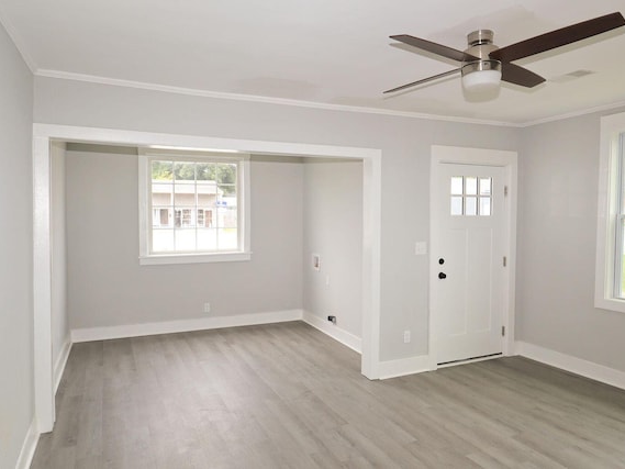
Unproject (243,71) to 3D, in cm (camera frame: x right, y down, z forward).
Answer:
(-46, -109, 307)

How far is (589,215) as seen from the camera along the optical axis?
4.31 meters

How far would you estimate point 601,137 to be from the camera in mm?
4182

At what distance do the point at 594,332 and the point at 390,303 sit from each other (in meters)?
1.92

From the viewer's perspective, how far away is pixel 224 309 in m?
6.04

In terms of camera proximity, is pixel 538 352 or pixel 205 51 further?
pixel 538 352

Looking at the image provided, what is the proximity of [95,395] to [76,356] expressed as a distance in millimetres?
1190

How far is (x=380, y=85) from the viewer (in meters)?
3.39

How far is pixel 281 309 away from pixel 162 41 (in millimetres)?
4393

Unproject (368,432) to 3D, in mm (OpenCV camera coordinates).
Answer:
(398, 1406, 3243)

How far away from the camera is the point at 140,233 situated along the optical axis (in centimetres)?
555

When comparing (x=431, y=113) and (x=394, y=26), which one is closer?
(x=394, y=26)

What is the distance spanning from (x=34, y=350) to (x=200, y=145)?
1854 mm

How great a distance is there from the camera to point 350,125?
13.6 ft

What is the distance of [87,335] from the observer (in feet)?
17.5

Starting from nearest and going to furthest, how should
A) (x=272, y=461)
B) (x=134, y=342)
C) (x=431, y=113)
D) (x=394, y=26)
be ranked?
(x=394, y=26) < (x=272, y=461) < (x=431, y=113) < (x=134, y=342)

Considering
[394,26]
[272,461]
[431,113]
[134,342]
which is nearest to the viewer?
[394,26]

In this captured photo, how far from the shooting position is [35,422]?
3.10 m

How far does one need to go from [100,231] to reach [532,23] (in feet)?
15.9

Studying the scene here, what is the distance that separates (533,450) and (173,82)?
354cm

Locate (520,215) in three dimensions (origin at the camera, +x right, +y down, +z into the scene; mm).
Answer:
(2279, -205, 5000)

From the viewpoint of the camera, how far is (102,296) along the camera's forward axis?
17.7 ft
